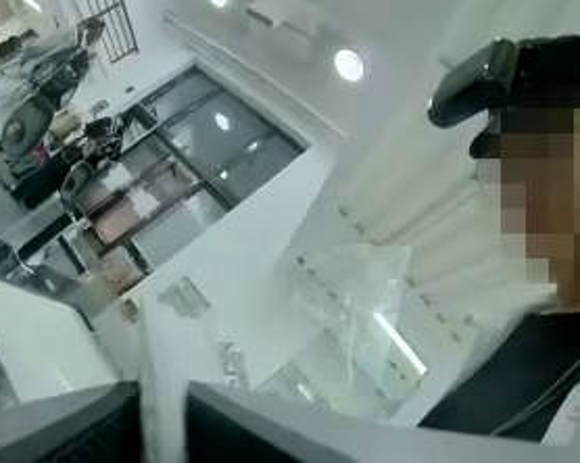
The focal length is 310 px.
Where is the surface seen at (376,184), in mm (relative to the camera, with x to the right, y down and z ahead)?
(720, -378, 2749)

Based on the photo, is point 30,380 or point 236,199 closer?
point 30,380

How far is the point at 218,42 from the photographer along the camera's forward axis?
20.454 feet

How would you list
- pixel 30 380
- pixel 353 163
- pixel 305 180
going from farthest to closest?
pixel 305 180 > pixel 353 163 > pixel 30 380

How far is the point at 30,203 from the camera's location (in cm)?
243.9

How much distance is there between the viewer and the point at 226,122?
6.23 m

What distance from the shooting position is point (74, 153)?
2.49 m

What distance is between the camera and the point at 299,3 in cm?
480.7

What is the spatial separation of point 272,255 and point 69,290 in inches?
173.76

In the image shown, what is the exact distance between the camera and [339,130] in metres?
6.00

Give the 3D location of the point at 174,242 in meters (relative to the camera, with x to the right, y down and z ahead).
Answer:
(-1.960, 0.207, 5.201)

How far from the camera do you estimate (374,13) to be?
432.4cm

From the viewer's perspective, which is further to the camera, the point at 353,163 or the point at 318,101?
the point at 318,101

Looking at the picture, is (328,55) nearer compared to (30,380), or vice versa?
(30,380)

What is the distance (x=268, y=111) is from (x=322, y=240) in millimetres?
3529

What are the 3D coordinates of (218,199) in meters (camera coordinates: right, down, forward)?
(-1.269, -0.593, 5.645)

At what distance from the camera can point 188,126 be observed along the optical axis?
6.01 metres

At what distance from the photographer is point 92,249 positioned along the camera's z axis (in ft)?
15.22

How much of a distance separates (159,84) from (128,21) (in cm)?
154.9

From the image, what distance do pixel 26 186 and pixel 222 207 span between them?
11.674 feet

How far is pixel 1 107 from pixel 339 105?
5522 mm

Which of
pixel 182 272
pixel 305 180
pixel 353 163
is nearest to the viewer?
pixel 353 163

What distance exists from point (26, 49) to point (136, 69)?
5343 mm
